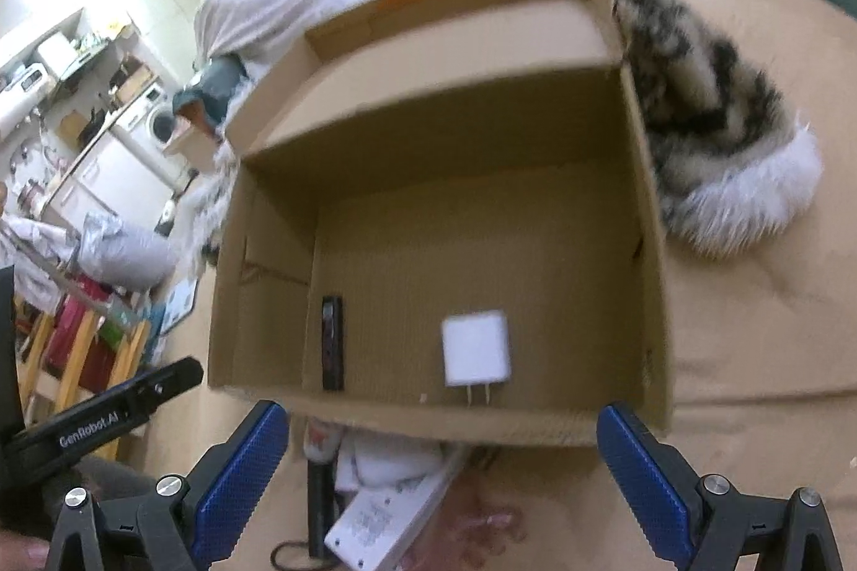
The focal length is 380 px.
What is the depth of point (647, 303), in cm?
17.6
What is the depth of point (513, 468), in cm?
22.0
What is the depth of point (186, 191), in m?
2.279
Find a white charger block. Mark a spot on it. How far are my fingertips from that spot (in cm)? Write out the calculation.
Where the fingertips would meet: pixel (449, 403), depth ≈ 12.9 cm
White charger block: pixel (474, 342), depth ≈ 24.3 cm
Ahead = object depth - fingertip depth = 24.3 - 12.9 = 11.4 cm
Right of the fingertips ≈ 1.7 cm
Down from the fingertips ≈ -0.8 cm
Straight-line distance = sqrt(ahead^2 + right^2 + down^2) = sqrt(11.4^2 + 1.7^2 + (-0.8)^2) = 11.6 cm
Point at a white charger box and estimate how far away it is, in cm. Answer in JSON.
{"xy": [374, 532], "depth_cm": 20.2}
